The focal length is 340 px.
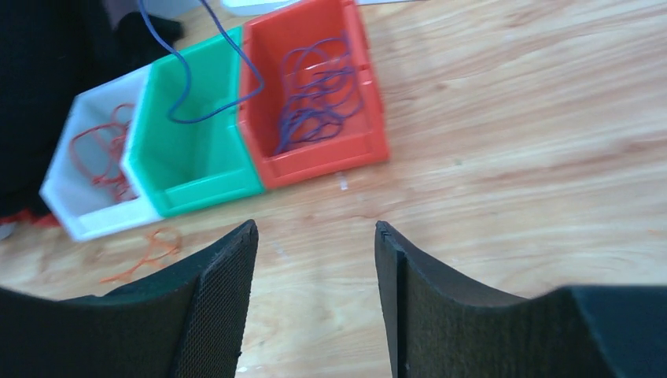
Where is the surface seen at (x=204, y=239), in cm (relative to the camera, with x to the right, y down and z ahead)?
(-13.3, 5.5, 35.5)

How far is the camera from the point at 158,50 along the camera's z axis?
0.54 metres

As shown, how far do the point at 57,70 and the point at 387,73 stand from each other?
42.9 cm

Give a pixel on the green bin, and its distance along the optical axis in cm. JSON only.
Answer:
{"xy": [197, 161], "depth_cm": 40.5}

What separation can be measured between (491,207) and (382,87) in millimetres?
169

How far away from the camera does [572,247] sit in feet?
0.78

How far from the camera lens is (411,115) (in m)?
0.33

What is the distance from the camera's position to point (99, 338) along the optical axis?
1.94 inches

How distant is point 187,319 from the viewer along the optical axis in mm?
76

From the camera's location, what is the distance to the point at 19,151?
0.39 metres

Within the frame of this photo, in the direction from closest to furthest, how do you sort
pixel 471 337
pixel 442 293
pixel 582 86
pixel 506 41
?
pixel 471 337
pixel 442 293
pixel 582 86
pixel 506 41

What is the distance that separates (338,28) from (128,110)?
289mm

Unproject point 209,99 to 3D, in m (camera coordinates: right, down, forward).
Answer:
(-0.157, -0.113, 0.437)

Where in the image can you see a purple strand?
(187,81)

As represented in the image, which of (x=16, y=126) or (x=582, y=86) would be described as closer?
(x=582, y=86)

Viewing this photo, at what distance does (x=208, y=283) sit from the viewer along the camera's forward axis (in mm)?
89

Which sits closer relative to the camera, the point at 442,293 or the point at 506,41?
the point at 442,293

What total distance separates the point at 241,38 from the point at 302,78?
3.22 inches

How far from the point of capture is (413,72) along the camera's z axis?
1.167 feet
